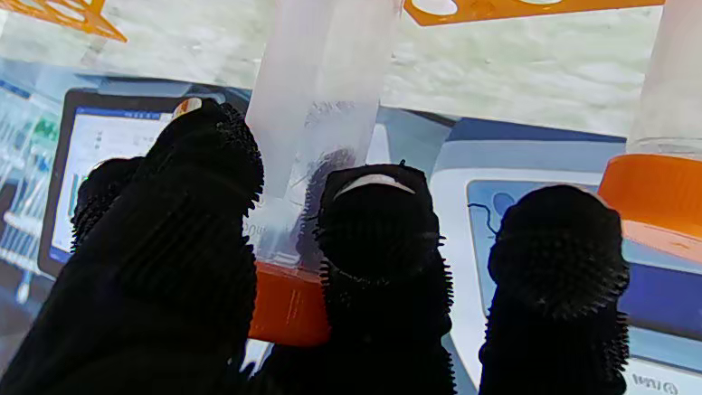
Input: Any idea how far the capped test tube @ (326,64) is from the spot at (69,4)?
Output: Approximately 27.5 cm.
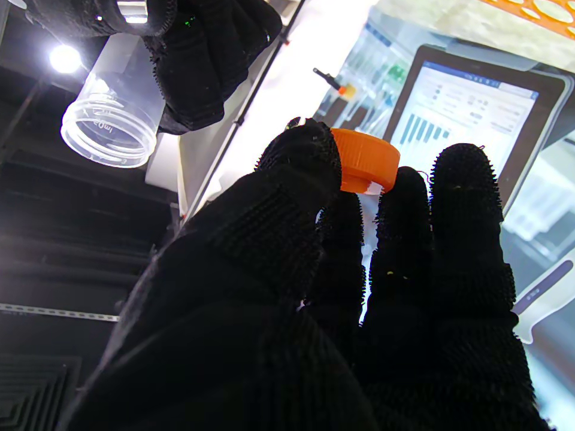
Input: Any idea how far the orange screw cap @ (365,161) is from the spot at (10,381)?
Output: Approximately 234.0 cm.
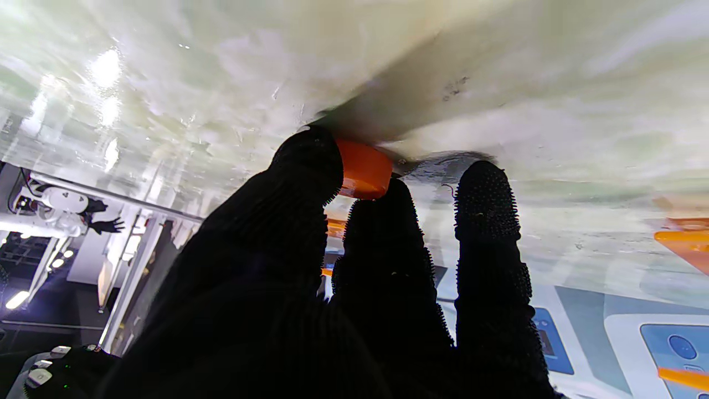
Input: Any idea how far the spot at (85,320) is from the loose orange cap @ (363,168)?
Output: Approximately 480.7 cm.
